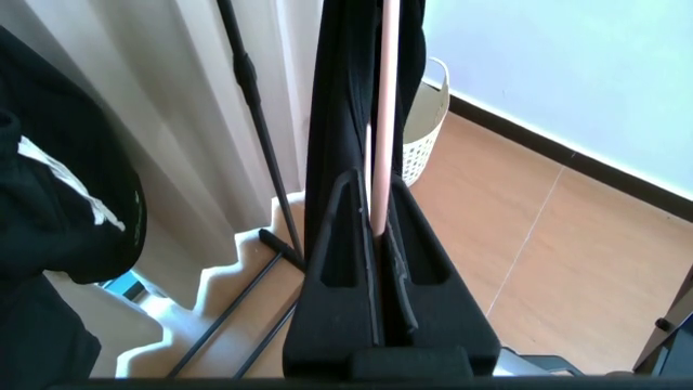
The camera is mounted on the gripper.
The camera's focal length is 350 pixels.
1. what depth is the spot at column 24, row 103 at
The depth is 0.367 m.
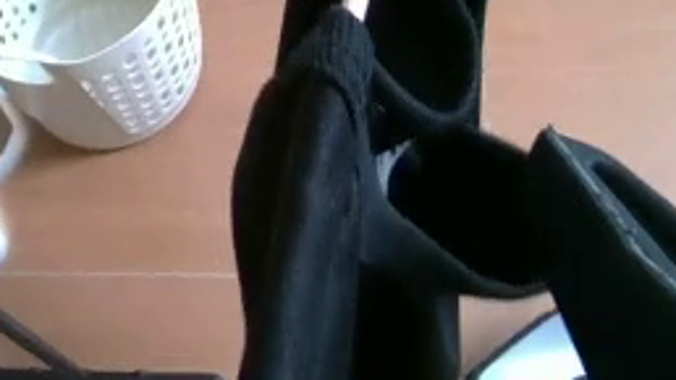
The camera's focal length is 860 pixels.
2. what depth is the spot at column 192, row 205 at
The depth is 1.302 m.
